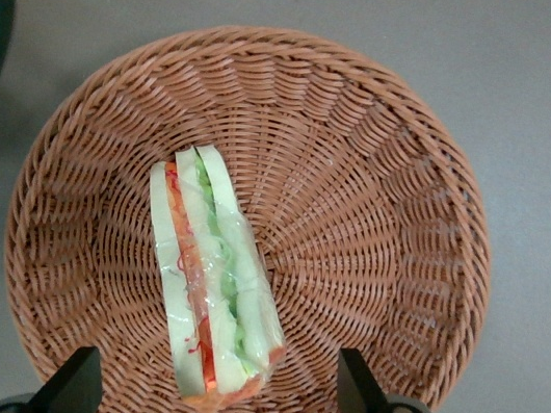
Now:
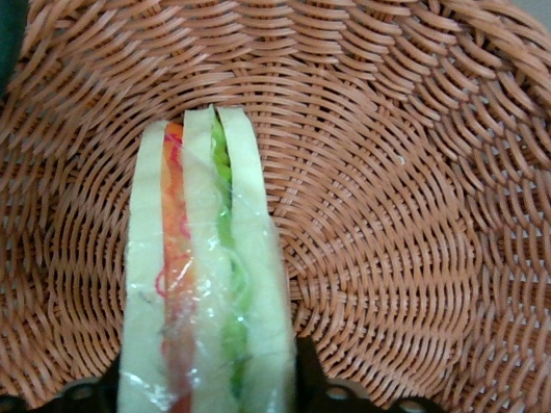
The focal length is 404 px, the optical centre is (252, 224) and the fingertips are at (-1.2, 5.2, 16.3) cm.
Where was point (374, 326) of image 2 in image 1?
[328, 279]
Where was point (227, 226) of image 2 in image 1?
[214, 223]
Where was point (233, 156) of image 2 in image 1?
[212, 178]
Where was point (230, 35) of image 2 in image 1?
[199, 96]
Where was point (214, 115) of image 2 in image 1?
[195, 153]
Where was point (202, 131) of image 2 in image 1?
[189, 165]
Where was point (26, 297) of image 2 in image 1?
[85, 292]
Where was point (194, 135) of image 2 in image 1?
[184, 168]
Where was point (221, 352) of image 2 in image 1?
[221, 293]
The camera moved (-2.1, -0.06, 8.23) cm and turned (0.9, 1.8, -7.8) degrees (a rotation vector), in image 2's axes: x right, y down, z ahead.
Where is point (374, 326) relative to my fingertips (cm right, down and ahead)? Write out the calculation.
Same point in image 1: (328, 279)
Lens distortion: small
With the camera's turn undone = (328, 279) rotated by (-0.9, -1.8, 7.8) degrees = (307, 294)
Parallax in x = 307 − 374 = -67 px
Pixels from centre = 307 − 252 = 55 px
Depth = (focal length × move right − pixels from centre × move ahead) ÷ parallax = (404 × (-2.1) − 55 × 8.23) ÷ (-67) = (-848.4 − 452.65) ÷ (-67) = -1301.05 ÷ (-67) = 19.4 cm
Right of the camera = (x − centre x) × depth ÷ focal length = (374 − 252) × 19.4 ÷ 404 = 5.9 cm
Down from the camera = (y − centre y) × depth ÷ focal length = (326 − 224) × 19.4 ÷ 404 = 4.9 cm
Offset = (right, down, depth) − fingertips = (5.9, 4.9, 19.4) − (-1.2, 5.2, 16.3) = (7.1, -0.3, 3.1) cm
Between the fingers? no
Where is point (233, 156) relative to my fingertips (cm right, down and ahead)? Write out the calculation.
Same point in image 1: (212, 178)
Lens distortion: small
With the camera's turn undone = (212, 178) rotated by (-0.9, -1.8, 7.8) degrees = (205, 178)
Parallax in x = 205 − 233 = -28 px
Pixels from centre = 205 − 252 = -47 px
Depth = (focal length × move right − pixels from centre × move ahead) ÷ parallax = (404 × (-2.1) − (-47) × 8.23) ÷ (-28) = (-848.4 − (-386.81)) ÷ (-28) = -461.59 ÷ (-28) = 16.5 cm
Right of the camera = (x − centre x) × depth ÷ focal length = (233 − 252) × 16.5 ÷ 404 = -0.8 cm
Down from the camera = (y − centre y) × depth ÷ focal length = (156 − 224) × 16.5 ÷ 404 = -2.8 cm
Offset = (right, down, depth) − fingertips = (-0.8, -2.8, 16.5) − (-1.2, 5.2, 16.3) = (0.4, -8.0, 0.2) cm
Between the fingers? no
